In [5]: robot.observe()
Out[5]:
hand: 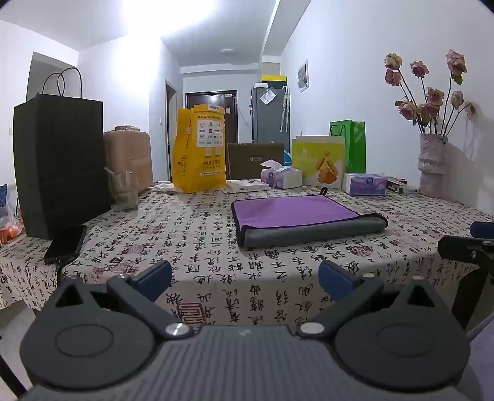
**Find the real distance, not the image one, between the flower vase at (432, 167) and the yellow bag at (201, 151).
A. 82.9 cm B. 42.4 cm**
A

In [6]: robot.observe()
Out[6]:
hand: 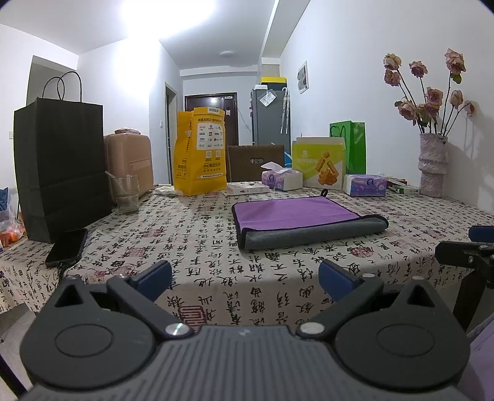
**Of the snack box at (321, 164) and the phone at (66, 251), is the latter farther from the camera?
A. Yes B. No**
B

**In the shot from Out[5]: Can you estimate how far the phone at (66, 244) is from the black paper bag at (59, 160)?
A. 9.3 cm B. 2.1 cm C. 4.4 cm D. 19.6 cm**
D

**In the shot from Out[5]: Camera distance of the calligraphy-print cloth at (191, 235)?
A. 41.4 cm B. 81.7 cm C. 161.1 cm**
A

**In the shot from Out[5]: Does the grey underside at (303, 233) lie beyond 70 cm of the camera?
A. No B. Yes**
A

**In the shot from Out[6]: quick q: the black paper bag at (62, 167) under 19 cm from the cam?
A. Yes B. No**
B

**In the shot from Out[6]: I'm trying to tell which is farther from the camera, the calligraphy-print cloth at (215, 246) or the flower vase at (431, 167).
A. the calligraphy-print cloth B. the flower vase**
B

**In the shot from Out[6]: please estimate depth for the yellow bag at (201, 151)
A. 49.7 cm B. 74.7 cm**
B

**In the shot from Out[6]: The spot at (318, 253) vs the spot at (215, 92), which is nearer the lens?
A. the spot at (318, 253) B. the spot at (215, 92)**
A

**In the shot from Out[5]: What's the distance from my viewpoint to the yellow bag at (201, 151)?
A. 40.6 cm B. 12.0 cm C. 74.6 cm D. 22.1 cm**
C

